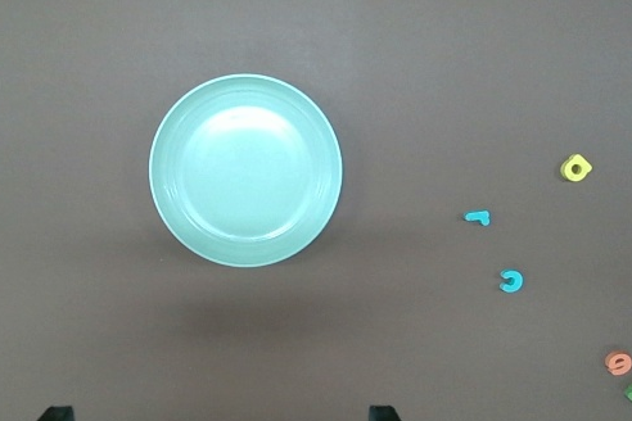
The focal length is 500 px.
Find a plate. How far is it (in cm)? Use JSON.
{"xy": [245, 158], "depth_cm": 52.5}
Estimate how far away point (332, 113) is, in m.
0.52
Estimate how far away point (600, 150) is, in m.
0.52
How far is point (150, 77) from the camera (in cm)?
52.0
